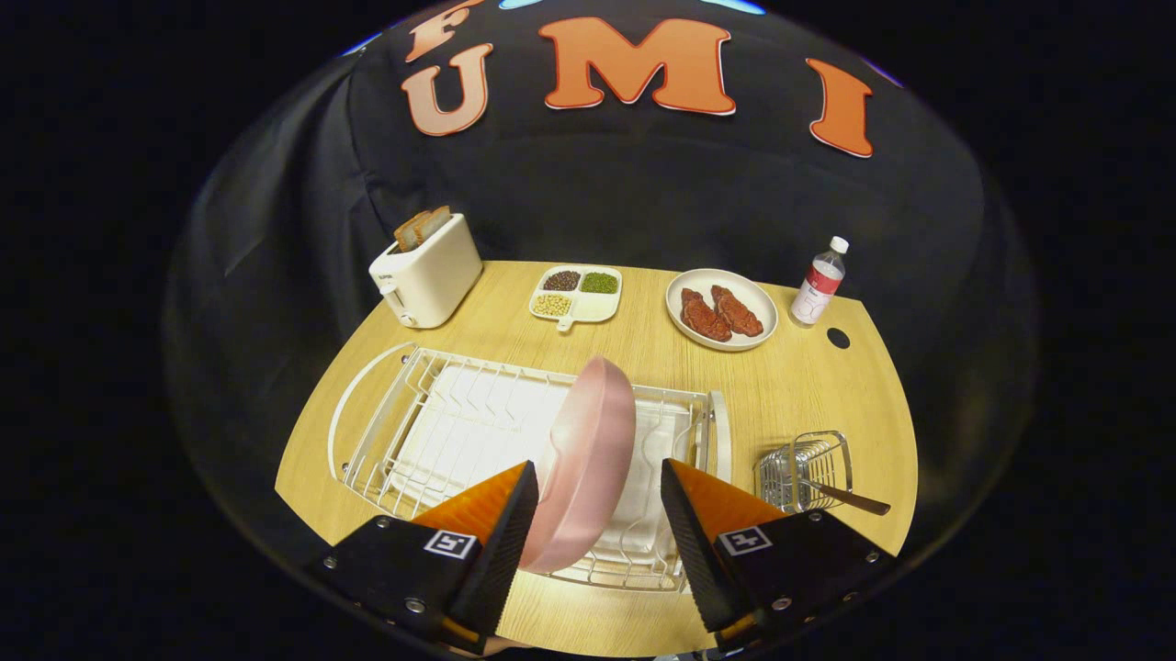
The real width of the white divided dish near (x=577, y=294) is roughly 0.152 m.
Looking through the camera, the desk near (x=791, y=395) is about 0.357 m away.
Between the white toaster near (x=427, y=271) and the white divided dish near (x=577, y=294), the lens is nearest to the white toaster.
